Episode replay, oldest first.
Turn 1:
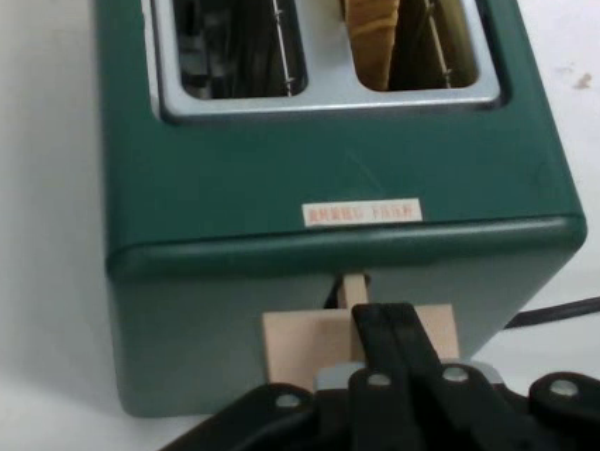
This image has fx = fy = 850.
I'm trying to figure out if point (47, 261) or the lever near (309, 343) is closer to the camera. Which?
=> The lever near (309, 343)
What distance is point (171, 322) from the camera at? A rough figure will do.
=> 24 centimetres
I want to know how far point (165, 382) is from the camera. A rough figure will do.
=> 30 centimetres
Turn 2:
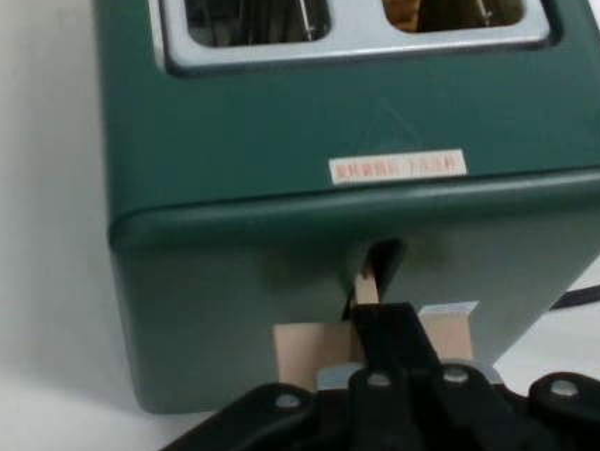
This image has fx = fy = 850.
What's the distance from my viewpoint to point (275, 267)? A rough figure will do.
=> 20 centimetres
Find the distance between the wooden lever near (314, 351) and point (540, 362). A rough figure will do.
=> 18 centimetres
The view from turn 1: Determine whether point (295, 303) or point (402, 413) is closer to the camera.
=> Point (402, 413)
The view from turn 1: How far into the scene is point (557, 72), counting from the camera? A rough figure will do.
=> 47 centimetres
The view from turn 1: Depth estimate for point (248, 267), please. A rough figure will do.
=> 22 centimetres
